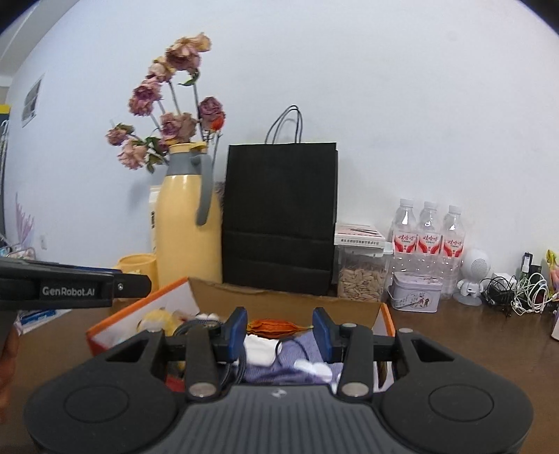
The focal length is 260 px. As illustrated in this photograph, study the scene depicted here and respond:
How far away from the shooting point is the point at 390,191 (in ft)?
1.89

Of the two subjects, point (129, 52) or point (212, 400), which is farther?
point (129, 52)

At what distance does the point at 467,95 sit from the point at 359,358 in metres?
0.74

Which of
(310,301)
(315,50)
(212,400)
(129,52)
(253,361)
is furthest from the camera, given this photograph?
(129,52)

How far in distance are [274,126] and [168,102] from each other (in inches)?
15.00

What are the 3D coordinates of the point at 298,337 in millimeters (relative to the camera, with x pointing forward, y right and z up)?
(326, 24, -111)

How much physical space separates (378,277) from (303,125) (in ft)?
1.34

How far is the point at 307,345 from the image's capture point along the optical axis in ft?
1.02

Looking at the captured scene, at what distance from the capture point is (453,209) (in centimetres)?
50.8

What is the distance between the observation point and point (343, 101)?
555 mm

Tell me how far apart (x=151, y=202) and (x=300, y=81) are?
48.3cm

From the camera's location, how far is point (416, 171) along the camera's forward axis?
1.789 feet

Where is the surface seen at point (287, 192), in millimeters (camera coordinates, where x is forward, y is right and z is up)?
(536, 15, 125)

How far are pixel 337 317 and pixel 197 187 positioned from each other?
333 mm

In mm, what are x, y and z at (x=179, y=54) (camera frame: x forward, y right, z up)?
(328, -175, 342)

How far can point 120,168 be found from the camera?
787 mm

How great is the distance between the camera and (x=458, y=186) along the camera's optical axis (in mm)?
520

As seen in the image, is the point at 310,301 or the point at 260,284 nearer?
the point at 310,301

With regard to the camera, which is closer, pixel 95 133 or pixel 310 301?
pixel 310 301

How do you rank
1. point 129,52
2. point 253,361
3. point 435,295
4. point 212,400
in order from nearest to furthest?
1. point 212,400
2. point 253,361
3. point 435,295
4. point 129,52

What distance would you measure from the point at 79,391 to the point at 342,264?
1.671ft

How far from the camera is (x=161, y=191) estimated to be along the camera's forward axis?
0.46 meters

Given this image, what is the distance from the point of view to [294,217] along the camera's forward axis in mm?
539
